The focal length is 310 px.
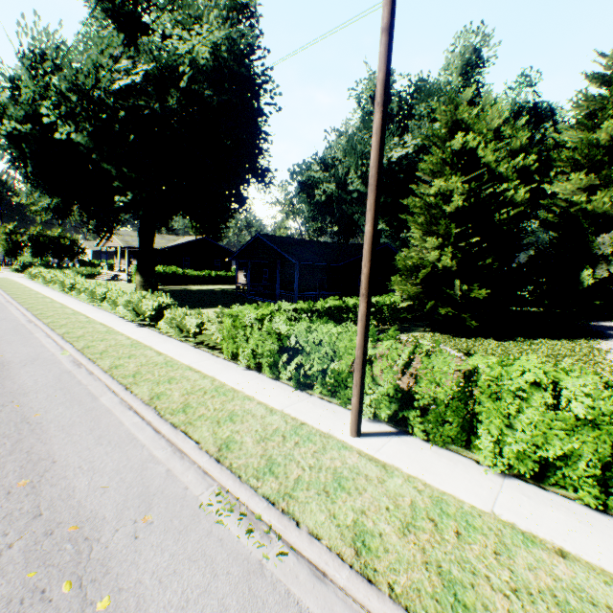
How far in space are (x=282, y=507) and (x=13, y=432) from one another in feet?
16.9

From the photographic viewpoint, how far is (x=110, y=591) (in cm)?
297

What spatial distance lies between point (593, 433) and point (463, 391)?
1691 mm

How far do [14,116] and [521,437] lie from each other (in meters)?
28.0

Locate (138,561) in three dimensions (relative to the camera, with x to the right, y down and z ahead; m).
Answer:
(-1.80, 2.73, 3.28)

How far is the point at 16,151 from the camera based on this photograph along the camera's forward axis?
1862cm

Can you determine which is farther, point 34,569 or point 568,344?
point 568,344

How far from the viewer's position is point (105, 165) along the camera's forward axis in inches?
788

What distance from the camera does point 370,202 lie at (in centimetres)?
521

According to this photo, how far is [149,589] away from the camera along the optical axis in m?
3.01

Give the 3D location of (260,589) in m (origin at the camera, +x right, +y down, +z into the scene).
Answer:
(-0.47, 2.84, 3.07)

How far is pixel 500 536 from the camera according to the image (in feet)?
12.2

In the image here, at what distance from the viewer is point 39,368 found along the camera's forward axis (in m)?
8.59

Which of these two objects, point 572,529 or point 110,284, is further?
point 110,284

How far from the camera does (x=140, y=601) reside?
2895 millimetres

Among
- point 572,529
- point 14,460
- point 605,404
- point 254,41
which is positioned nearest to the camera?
point 572,529

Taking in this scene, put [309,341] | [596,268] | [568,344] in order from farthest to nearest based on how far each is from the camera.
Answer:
[596,268] → [568,344] → [309,341]

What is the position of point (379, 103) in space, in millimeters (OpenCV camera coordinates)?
(1195, -3305, 5000)

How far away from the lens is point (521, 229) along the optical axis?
80.2 feet

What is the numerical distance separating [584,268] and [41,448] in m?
36.6

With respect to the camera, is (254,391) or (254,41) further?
(254,41)

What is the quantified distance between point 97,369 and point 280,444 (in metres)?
6.17

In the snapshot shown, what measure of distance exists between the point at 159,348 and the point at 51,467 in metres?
6.37
